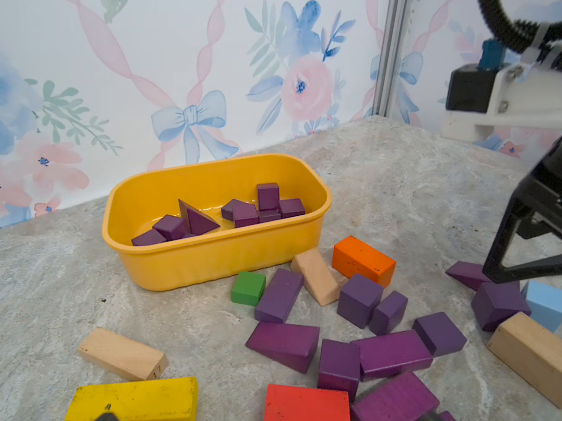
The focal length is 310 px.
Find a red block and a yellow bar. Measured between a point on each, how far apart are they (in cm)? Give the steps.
Red block: pixel (305, 412), depth ≈ 21.9 cm
Yellow bar: pixel (152, 403), depth ≈ 22.5 cm
Gap across the image ≈ 11.1 cm
Depth gap = 22.5 - 21.9 = 0.6 cm
Distance = √(gap across the image² + depth gap²) = √(11.1² + 0.6²) = 11.1 cm
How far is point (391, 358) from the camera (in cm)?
24.9
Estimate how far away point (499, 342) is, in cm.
25.5
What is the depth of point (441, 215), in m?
0.424
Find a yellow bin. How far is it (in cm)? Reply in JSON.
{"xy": [164, 265], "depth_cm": 29.8}
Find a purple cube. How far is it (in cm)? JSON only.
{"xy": [443, 338], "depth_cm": 26.2}
